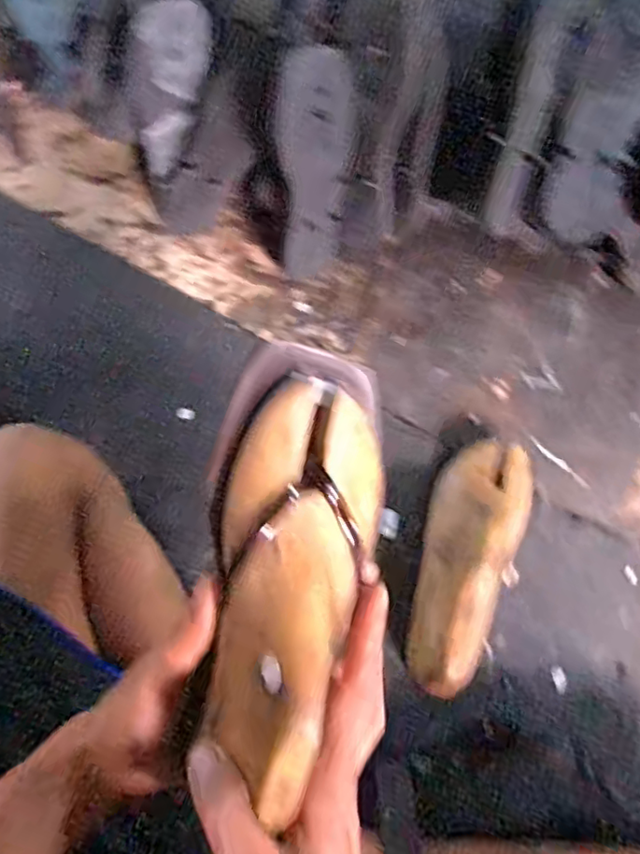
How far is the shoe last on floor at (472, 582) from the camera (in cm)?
53.5
